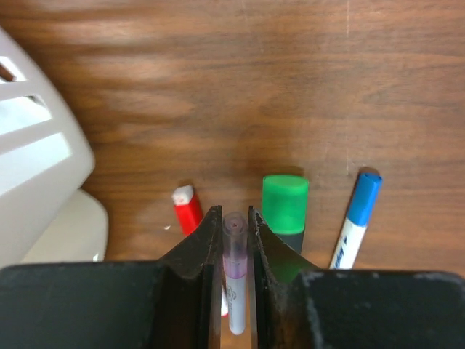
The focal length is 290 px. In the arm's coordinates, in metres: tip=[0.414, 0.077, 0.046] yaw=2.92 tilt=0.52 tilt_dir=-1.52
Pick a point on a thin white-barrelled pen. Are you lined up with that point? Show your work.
Thin white-barrelled pen: at (235, 251)
Spot straight below the gripper: (244, 186)
Offset right in the picture ≈ 0.003 m
Offset up in the picture ≈ -0.009 m
Picture right, in the arm's axes = (cos(yaw), sin(yaw)) = (cos(2.92), sin(2.92)) = (-0.976, 0.220)
Picture up, in the arm's axes = (-sin(yaw), cos(yaw)) = (-0.220, -0.976)
Move = offset right · picture right + offset up · picture up = 0.003 · (-0.976, 0.220) + (-0.009) · (-0.220, -0.976) = (-0.001, 0.009) m
New position = tip + move = (0.414, 0.077) + (-0.001, 0.009) = (0.413, 0.086) m
Distance to move = √((-0.001)² + 0.009²) = 0.009 m
Lined up (within 0.02 m)? 0.009 < 0.02, so yes
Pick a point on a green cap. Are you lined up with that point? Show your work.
Green cap: at (284, 203)
Spot straight below the gripper: (244, 186)
Offset right in the picture ≈ 0.025 m
Offset up in the picture ≈ -0.002 m
Picture right, in the arm's axes = (cos(yaw), sin(yaw)) = (cos(2.92), sin(2.92)) = (-0.976, 0.220)
Picture up, in the arm's axes = (-sin(yaw), cos(yaw)) = (-0.220, -0.976)
Move = offset right · picture right + offset up · picture up = 0.025 · (-0.976, 0.220) + (-0.002) · (-0.220, -0.976) = (-0.024, 0.007) m
New position = tip + move = (0.414, 0.077) + (-0.024, 0.007) = (0.390, 0.084) m
Distance to move = √((-0.024)² + 0.007²) = 0.025 m
Lined up (within 0.02 m)? 0.025 ≥ 0.02, so no
